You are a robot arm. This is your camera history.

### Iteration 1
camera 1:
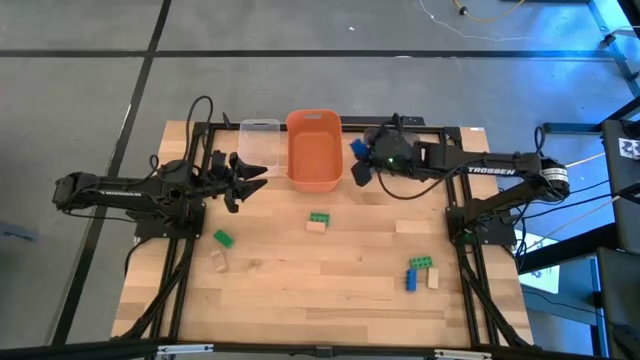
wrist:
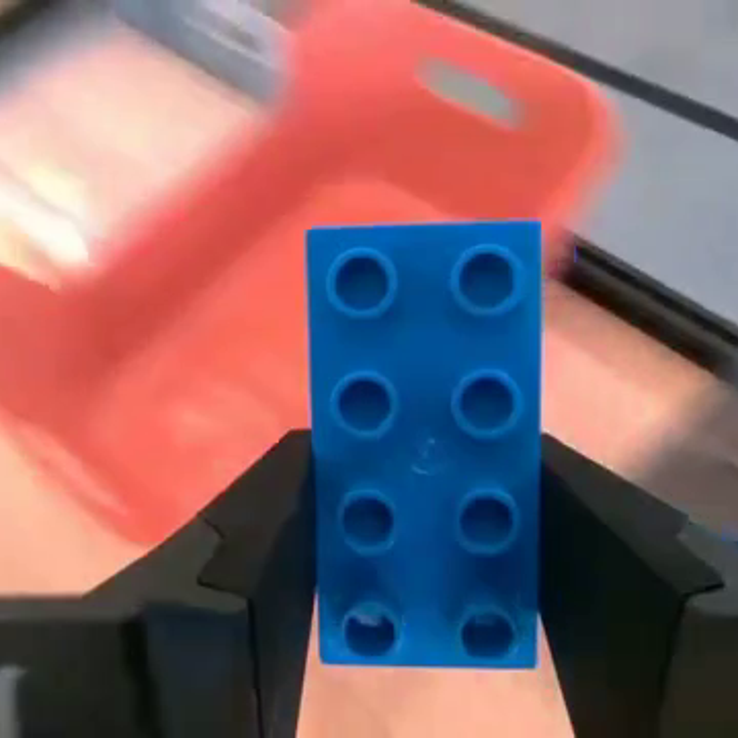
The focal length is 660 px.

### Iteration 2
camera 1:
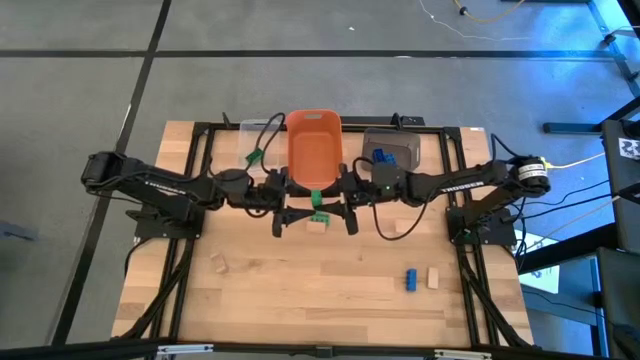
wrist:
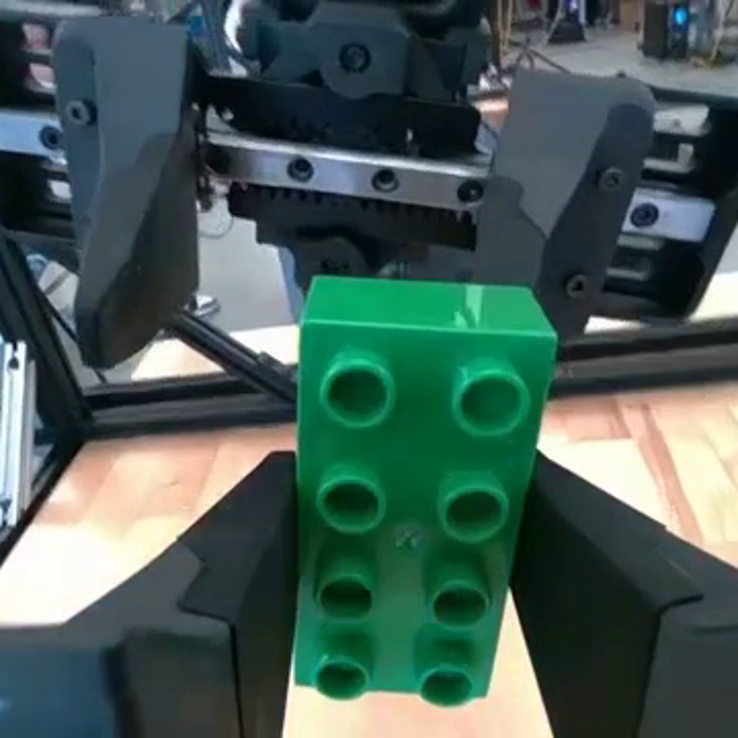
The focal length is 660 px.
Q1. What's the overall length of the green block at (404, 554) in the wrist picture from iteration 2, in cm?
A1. 6.1 cm

